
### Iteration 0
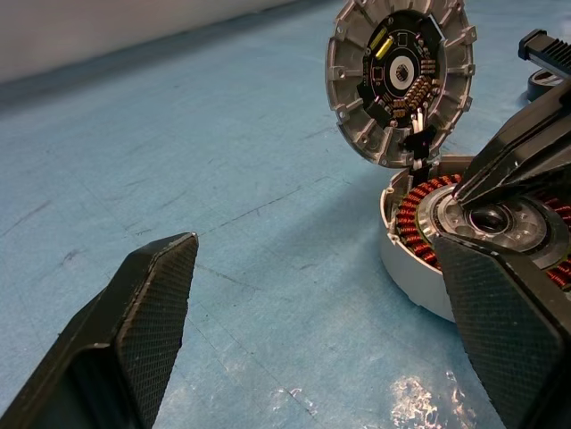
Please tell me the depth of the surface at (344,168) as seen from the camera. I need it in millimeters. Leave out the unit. 241
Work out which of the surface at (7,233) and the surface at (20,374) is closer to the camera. surface at (20,374)

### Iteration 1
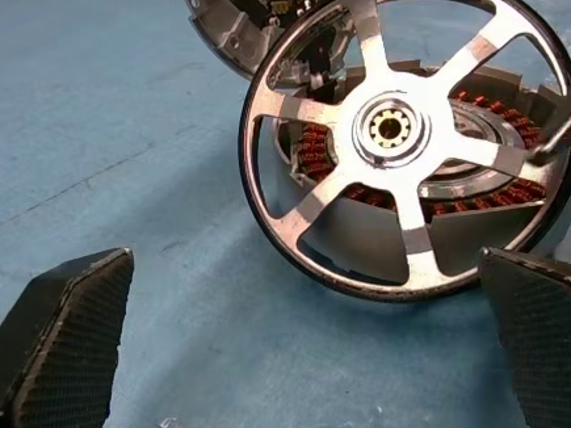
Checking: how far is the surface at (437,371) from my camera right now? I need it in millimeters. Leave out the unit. 130
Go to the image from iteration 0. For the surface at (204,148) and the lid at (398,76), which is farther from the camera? surface at (204,148)
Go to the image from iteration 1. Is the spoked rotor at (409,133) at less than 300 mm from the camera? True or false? True.

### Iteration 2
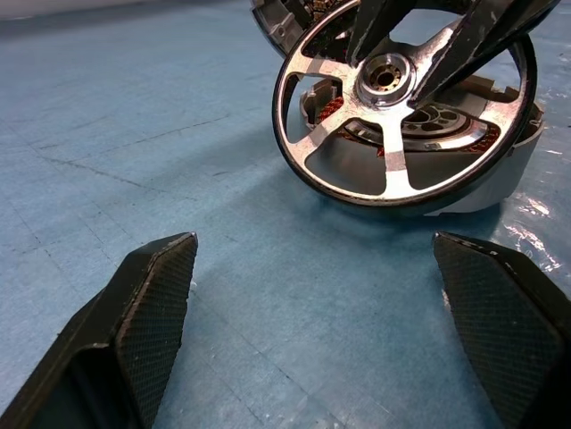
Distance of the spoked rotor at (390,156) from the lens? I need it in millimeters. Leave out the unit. 109
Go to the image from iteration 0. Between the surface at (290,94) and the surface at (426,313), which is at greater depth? surface at (290,94)
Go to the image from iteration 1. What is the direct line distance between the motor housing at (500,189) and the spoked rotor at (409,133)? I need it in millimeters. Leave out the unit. 27
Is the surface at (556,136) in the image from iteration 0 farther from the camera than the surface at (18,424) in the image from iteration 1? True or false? True.
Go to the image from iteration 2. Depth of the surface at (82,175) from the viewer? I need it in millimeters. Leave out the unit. 166
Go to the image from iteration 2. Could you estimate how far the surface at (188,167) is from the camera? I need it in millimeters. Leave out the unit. 170
